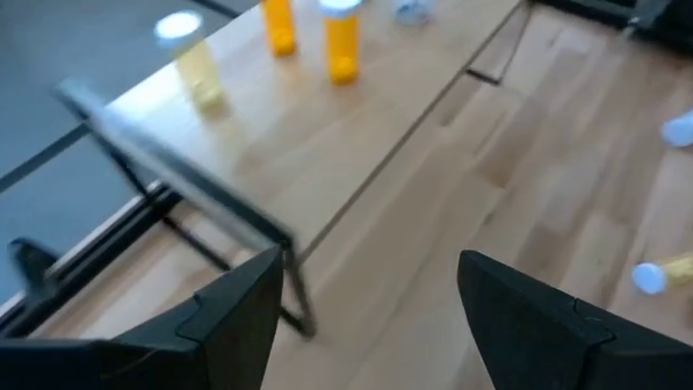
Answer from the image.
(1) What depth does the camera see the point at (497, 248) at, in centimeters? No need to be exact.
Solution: 37 cm
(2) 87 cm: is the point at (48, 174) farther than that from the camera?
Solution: Yes
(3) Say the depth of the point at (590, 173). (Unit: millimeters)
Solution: 417 mm
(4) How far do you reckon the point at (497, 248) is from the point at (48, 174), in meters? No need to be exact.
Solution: 1.78 m
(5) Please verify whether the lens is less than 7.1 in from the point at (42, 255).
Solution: No
